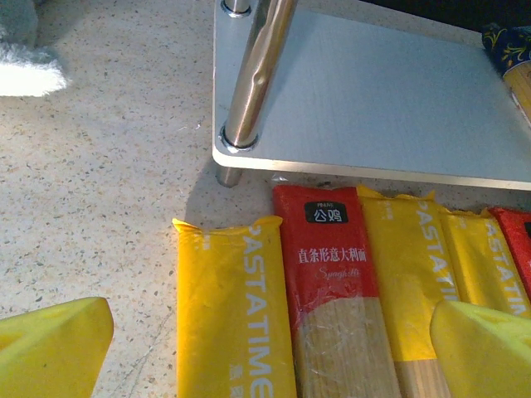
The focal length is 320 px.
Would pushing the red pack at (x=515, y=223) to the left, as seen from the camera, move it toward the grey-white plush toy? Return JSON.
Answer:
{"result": "yes"}
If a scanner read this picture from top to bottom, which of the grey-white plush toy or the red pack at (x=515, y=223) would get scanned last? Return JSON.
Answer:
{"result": "the red pack"}
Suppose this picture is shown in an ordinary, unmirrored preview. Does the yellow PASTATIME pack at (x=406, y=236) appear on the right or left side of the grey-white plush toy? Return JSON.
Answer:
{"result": "right"}
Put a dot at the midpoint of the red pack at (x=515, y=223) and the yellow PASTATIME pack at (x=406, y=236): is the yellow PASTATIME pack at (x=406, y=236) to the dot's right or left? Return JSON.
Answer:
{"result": "left"}
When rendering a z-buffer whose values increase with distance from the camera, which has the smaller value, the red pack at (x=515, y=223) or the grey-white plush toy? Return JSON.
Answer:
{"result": "the grey-white plush toy"}
